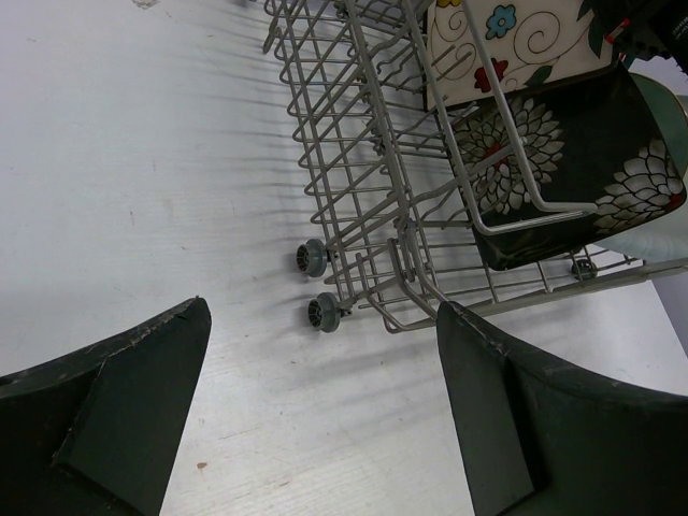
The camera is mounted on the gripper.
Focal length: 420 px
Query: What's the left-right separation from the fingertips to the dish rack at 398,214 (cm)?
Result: 4.7 cm to the right
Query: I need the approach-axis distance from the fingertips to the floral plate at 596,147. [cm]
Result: about 28.3 cm
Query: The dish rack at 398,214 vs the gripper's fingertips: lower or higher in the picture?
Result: higher
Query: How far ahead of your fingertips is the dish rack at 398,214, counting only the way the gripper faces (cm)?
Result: about 12.5 cm
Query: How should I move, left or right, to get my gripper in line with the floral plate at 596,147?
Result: right
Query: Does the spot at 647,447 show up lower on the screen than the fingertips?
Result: yes
